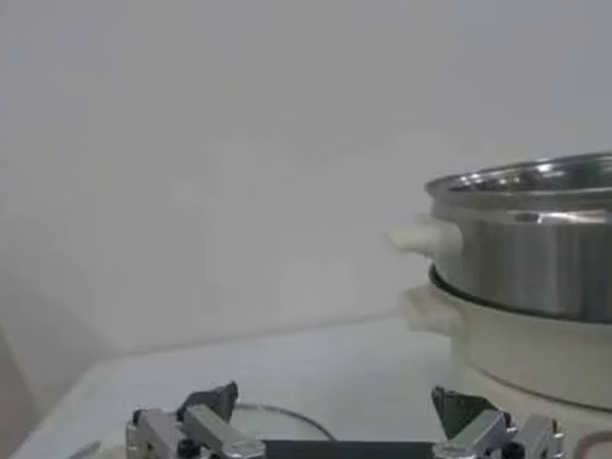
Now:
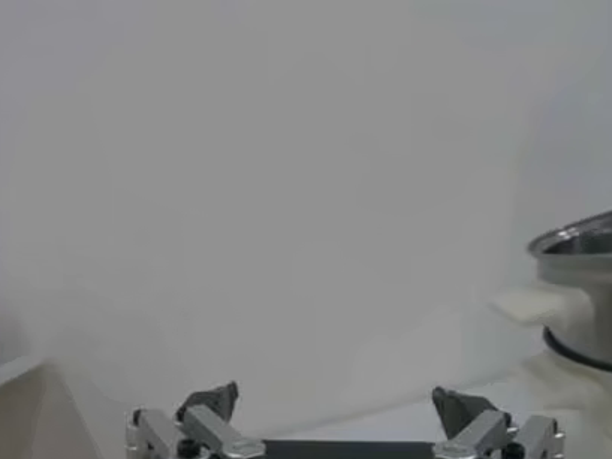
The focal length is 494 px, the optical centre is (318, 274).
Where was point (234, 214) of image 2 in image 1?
[165, 119]
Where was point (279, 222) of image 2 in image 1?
[211, 133]
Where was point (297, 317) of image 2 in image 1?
[220, 233]
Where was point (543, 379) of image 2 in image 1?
[424, 306]
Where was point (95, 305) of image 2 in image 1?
[10, 195]
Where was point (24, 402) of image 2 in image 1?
out of view
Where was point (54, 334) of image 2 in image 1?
out of view
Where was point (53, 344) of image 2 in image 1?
out of view
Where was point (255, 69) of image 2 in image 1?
out of view
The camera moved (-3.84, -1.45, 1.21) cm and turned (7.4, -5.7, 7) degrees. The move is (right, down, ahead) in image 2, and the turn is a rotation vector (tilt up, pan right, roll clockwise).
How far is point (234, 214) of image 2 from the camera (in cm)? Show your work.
Same point in image 1: (165, 119)
Lens distortion: small
Corrected for the turn = (165, 119) rotated by (-7.4, 5.7, -7) degrees = (208, 205)
Shift in x = 208 - 234 = -26 px
Pixels from centre = 208 - 318 = -110 px
Depth = (focal length * move right - pixels from centre * move ahead) / shift = (494 * (-3.84) - (-110) * 1.21) / (-26) = (-1896.96 - (-133.1)) / (-26) = -1763.86 / (-26) = 67.8 cm
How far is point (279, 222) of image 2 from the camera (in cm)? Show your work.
Same point in image 1: (211, 133)
Lens distortion: small
Corrected for the turn = (211, 133) rotated by (-7.4, 5.7, -7) degrees = (252, 212)
Shift in x = 252 - 279 = -27 px
Pixels from centre = 252 - 318 = -66 px
Depth = (focal length * move right - pixels from centre * move ahead) / shift = (494 * (-3.84) - (-66) * 1.21) / (-27) = (-1896.96 - (-79.86)) / (-27) = -1817.1 / (-27) = 67.3 cm
